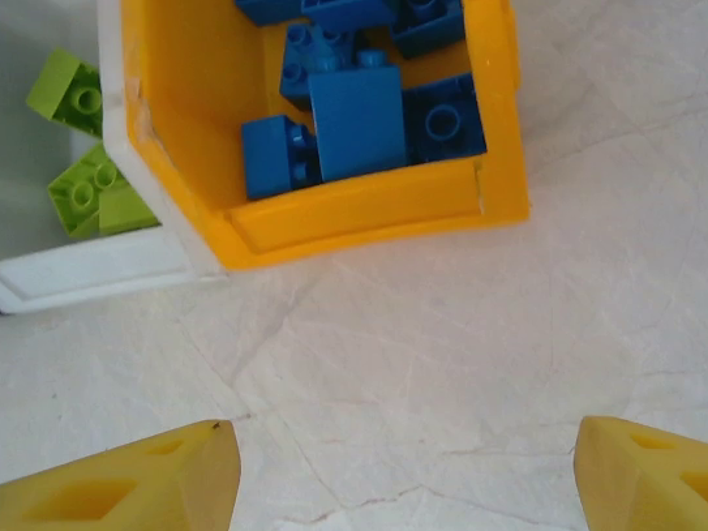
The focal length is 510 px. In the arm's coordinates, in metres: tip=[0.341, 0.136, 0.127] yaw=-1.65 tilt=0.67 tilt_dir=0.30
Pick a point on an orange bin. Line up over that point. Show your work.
Orange bin: pixel (377, 209)
Spot straight below the gripper: (484, 384)
Error right in the picture: about -0.030 m
Error up in the picture: about 0.063 m
Picture right, in the arm's axes = (cos(yaw), sin(yaw)) = (cos(-1.65), sin(-1.65)) = (-0.079, -0.997)
Picture up, in the arm's axes = (-sin(yaw), cos(yaw)) = (0.997, -0.079)
Move = error right * picture right + error up * picture up = -0.030 * (-0.079, -0.997) + 0.063 * (0.997, -0.079) = (0.065, 0.025) m
Goal = tip + move = (0.341, 0.136) + (0.065, 0.025) = (0.406, 0.161) m
Distance to move = sqrt(0.065^2 + 0.025^2) = 0.070 m
Lined up before moving (within 0.02 m)? 0.070 >= 0.02, so no
